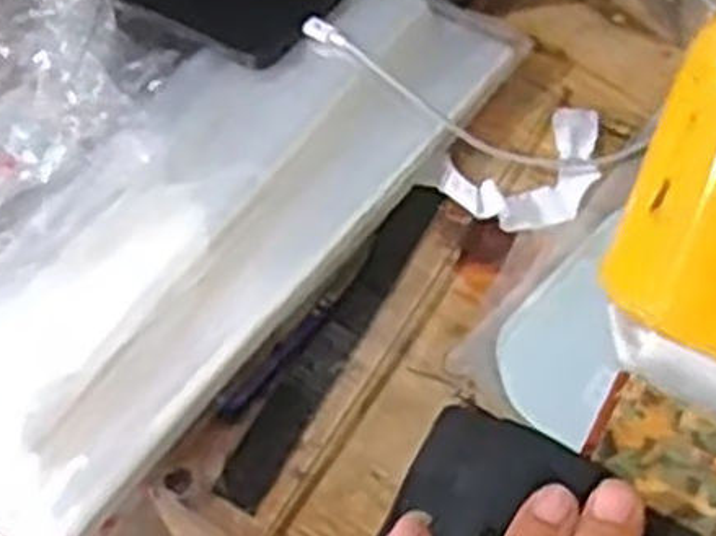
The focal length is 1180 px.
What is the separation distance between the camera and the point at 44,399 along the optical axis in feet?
1.740

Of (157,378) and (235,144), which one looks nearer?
(157,378)

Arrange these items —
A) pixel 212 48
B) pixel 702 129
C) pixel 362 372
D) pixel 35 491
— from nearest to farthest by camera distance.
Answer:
pixel 702 129 → pixel 35 491 → pixel 362 372 → pixel 212 48

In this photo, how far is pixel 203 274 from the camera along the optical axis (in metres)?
0.572

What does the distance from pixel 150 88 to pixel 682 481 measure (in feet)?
1.263

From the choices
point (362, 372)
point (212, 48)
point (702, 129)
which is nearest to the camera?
point (702, 129)

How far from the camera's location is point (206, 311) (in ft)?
1.842

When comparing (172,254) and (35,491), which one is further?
(172,254)

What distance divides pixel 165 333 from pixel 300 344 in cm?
6.5

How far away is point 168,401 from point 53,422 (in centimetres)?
5.2

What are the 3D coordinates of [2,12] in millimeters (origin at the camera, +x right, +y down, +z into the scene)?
(-197, -142, 653)

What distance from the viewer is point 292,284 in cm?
57.0

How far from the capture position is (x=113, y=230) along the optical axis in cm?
58.8

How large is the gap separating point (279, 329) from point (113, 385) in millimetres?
82

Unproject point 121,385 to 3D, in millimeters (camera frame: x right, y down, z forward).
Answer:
(-108, 54, 538)

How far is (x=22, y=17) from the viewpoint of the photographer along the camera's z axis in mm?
658

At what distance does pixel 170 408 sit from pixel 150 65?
8.20 inches

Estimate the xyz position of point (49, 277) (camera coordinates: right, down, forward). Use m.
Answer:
(-0.150, 0.005, 0.573)

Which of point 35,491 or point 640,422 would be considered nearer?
point 640,422

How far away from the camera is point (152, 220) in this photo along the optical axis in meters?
0.588

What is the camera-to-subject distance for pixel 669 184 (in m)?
0.127

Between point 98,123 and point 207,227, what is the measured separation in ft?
0.272

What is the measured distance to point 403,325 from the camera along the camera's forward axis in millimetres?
579
